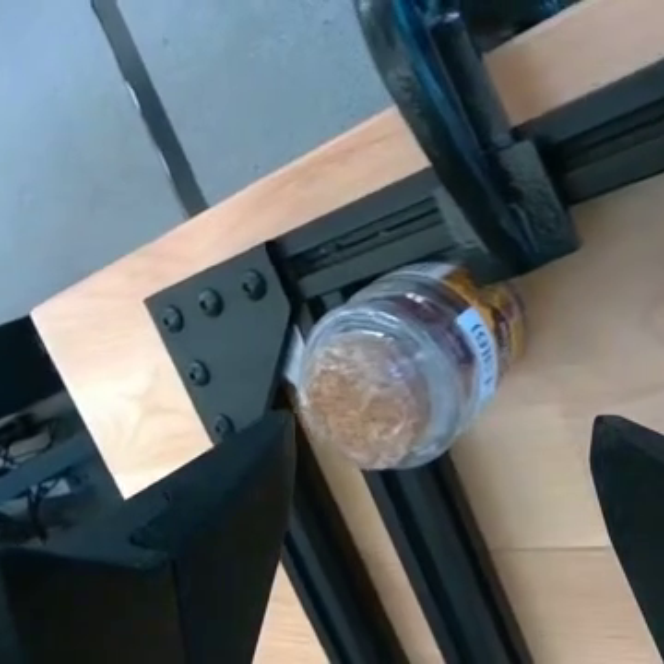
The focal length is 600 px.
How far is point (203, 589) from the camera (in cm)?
6.6
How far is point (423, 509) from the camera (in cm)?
17.6
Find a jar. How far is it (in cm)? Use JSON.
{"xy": [397, 369], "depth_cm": 11.6}
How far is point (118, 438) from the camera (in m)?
0.280
